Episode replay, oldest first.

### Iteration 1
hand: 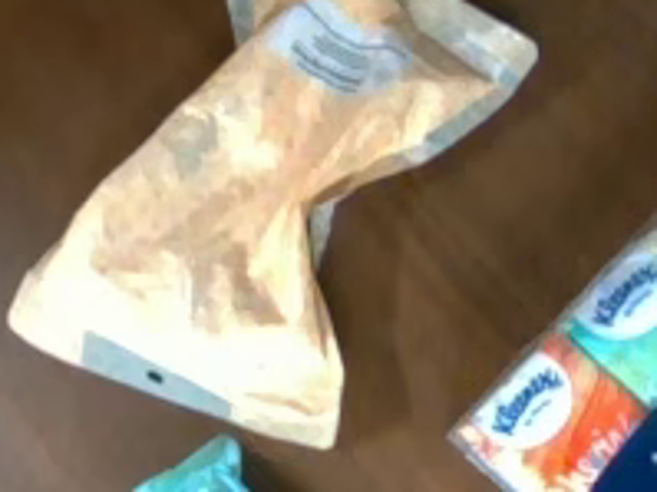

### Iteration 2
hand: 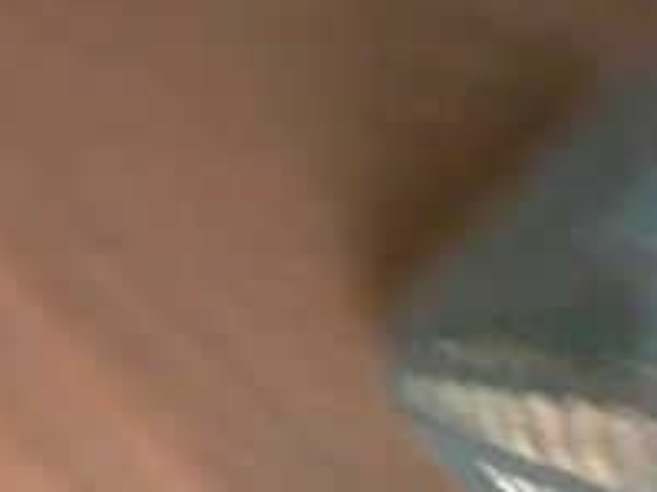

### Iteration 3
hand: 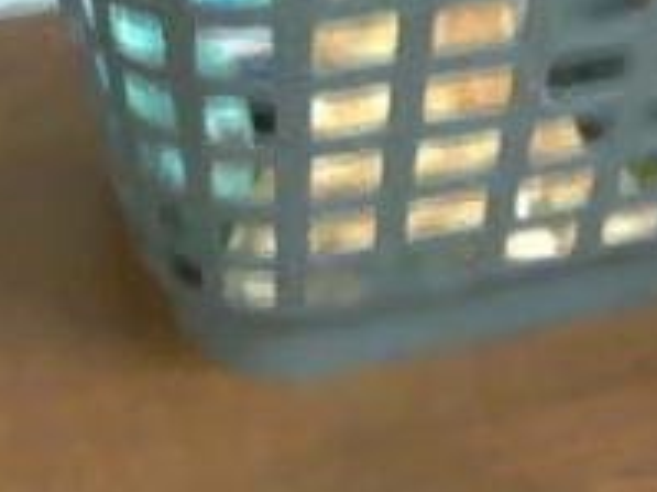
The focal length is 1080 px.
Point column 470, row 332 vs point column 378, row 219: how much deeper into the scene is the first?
~6.7 centimetres.
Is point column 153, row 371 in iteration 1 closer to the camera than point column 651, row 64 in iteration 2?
Yes.
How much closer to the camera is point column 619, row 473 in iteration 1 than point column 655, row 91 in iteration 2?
15.7 centimetres.
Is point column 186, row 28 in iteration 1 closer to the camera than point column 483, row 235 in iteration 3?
No.
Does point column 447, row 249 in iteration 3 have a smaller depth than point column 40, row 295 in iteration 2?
Yes.
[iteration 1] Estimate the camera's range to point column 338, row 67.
~46.1 centimetres.
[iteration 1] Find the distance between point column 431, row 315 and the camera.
~46.0 centimetres.
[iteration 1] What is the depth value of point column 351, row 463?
~44.9 centimetres.
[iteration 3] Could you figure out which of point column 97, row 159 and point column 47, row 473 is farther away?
Point column 97, row 159.
